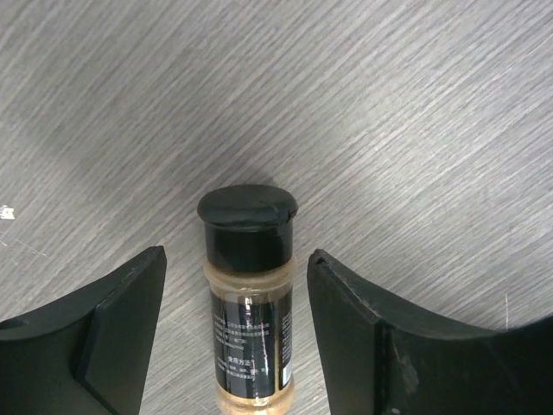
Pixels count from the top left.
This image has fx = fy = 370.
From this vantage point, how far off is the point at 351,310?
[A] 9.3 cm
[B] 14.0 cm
[A] 9.3 cm
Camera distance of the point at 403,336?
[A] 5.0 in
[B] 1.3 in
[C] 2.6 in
[C] 2.6 in
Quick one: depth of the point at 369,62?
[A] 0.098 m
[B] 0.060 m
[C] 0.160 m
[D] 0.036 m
[C] 0.160 m
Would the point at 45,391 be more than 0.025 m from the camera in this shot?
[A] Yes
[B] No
[A] Yes
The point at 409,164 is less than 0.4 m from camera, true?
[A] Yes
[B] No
[A] Yes
